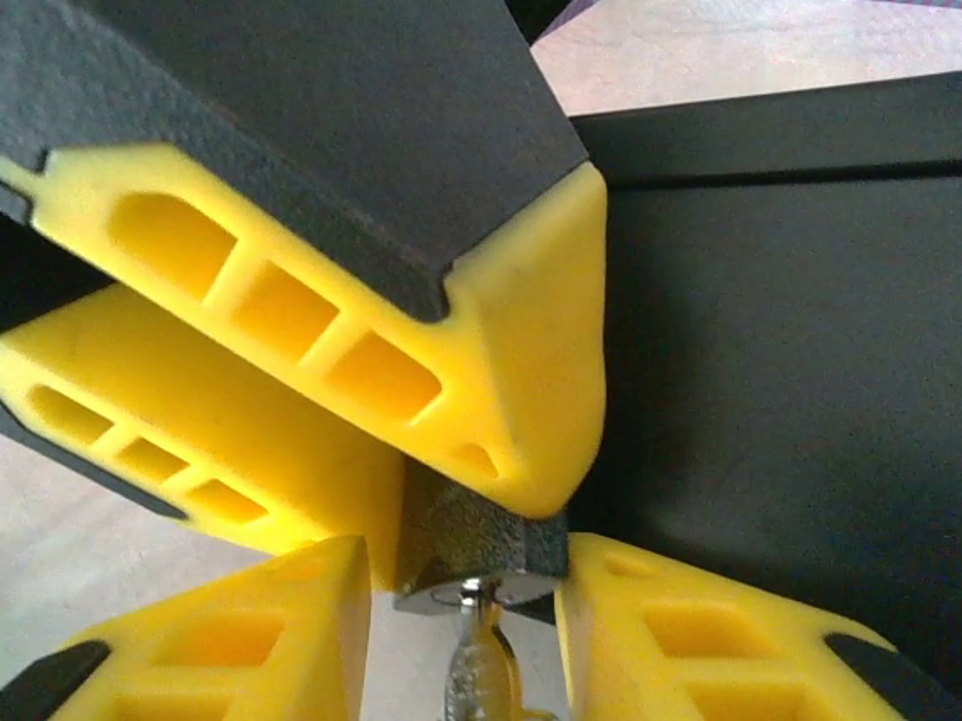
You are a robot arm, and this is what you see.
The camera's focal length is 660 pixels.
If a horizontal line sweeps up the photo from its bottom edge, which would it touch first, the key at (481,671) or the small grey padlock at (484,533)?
the key
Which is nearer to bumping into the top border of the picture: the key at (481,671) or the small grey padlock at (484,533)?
the small grey padlock
